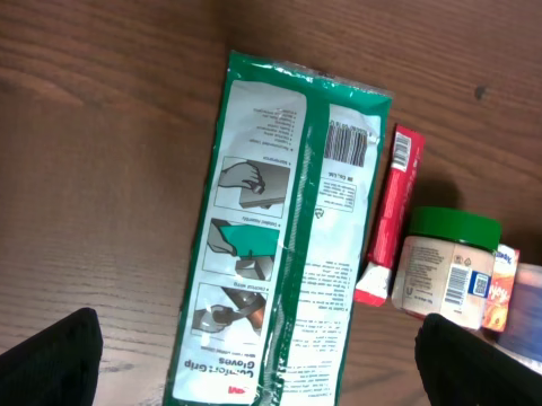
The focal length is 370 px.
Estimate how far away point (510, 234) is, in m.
0.352
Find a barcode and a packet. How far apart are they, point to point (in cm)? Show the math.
Barcode: at (347, 137), depth ≈ 29.4 cm
Packet: at (262, 336), depth ≈ 27.0 cm
Offset across the image ≈ 16.6 cm
Depth offset = 29.4 − 27.0 = 2.4 cm
Straight-line distance = √(offset across the image² + depth offset²) = √(16.6² + 2.4²) = 16.8 cm
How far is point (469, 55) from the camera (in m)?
0.345
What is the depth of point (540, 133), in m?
0.364
